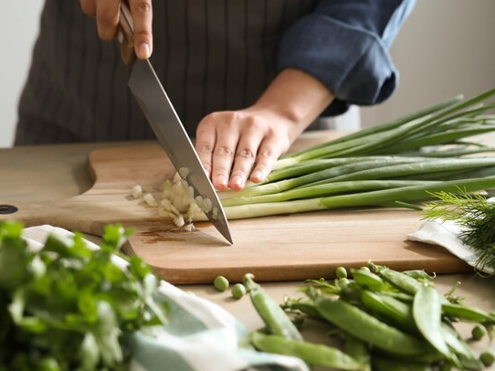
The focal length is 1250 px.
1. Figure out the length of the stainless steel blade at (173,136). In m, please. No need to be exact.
0.18 m end to end.
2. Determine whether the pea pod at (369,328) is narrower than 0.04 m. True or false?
True
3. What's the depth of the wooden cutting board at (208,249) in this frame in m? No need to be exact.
The wooden cutting board at (208,249) sits about 1.01 m away.
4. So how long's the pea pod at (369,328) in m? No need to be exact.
Somewhere around 0.08 m.
